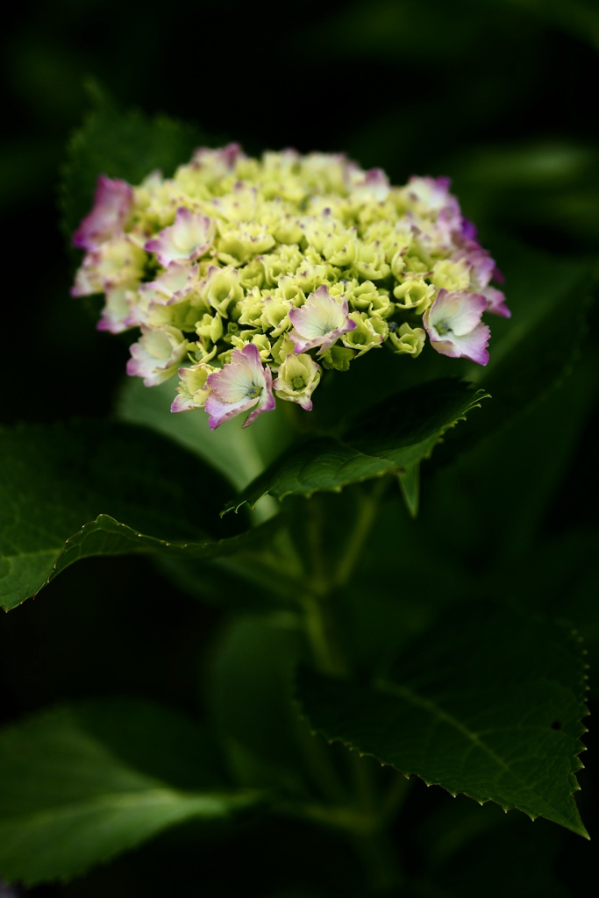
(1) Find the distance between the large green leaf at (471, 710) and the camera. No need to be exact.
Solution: 39 centimeters
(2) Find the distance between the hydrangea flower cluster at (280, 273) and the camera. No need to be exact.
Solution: 36 centimeters
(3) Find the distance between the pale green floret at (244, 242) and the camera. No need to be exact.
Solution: 36 centimeters
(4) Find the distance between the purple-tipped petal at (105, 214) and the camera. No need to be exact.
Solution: 41 centimeters
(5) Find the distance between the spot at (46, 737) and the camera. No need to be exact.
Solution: 48 centimeters
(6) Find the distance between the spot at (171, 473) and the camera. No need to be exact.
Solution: 41 centimeters
